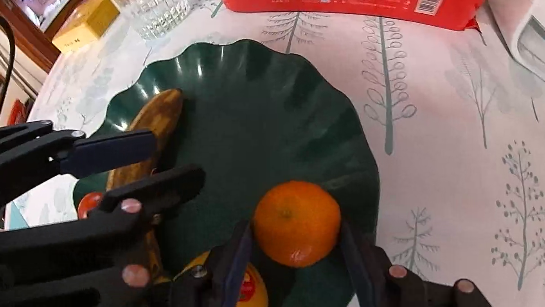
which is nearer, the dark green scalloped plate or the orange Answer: Between the orange and the dark green scalloped plate, the nearer to the camera turns out to be the orange.
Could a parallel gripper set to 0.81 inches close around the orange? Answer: no
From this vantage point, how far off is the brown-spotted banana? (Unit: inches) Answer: Relative to the camera, the brown-spotted banana sits at a depth of 5.9 inches.
